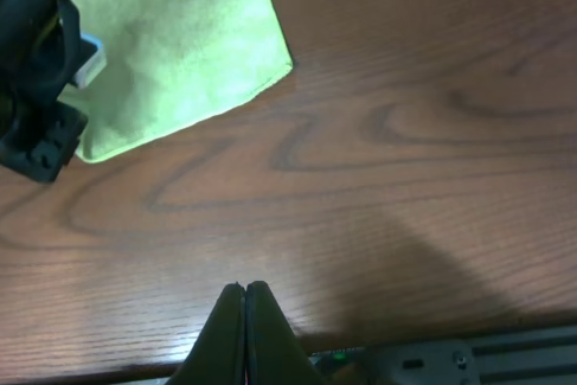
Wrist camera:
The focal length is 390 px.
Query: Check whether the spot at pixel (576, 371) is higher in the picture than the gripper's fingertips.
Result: no
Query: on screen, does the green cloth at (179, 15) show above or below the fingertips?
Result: above
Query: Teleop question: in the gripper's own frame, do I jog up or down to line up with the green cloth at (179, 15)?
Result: up
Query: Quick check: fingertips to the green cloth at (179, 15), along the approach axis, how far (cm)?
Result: 37.6
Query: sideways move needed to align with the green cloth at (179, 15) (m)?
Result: 0.069 left
